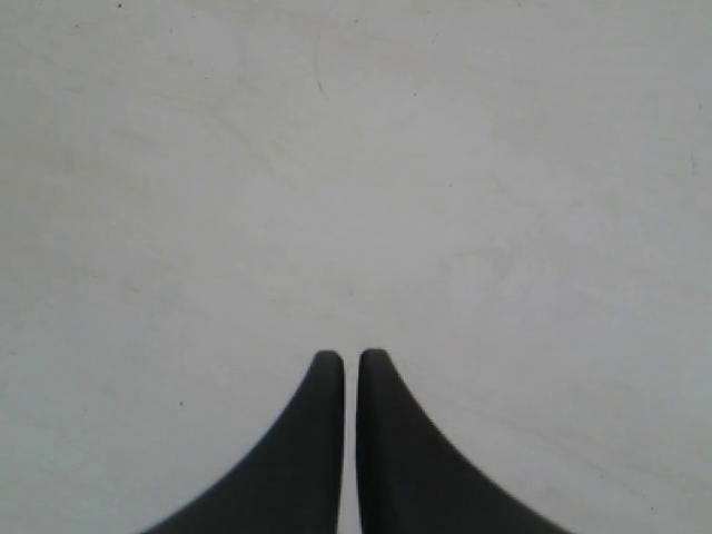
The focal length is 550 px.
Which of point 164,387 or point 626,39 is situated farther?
point 164,387

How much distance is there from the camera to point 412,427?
8.5cm

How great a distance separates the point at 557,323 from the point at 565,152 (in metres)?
0.08

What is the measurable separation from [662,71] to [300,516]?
245 millimetres

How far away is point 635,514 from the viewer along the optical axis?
10.14 inches

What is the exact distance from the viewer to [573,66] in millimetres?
239

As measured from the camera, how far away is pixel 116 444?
0.28 m

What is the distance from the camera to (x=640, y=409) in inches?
9.93

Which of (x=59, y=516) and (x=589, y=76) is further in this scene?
(x=59, y=516)

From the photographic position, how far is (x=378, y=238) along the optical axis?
25.5cm

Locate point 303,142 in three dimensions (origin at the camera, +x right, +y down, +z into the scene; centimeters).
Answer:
(-2.4, -4.4, 25.4)

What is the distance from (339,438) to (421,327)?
6.97 inches

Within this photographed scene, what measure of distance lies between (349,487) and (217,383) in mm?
182

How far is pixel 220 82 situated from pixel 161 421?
168 mm

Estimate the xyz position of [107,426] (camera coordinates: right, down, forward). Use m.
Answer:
(-0.124, 0.095, 0.278)

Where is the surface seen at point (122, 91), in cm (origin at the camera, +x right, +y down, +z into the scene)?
(-10.8, -6.8, 25.9)

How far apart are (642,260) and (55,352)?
283 millimetres

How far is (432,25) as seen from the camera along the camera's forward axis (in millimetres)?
243

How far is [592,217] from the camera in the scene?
0.24 metres

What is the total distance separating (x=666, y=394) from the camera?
0.821 ft
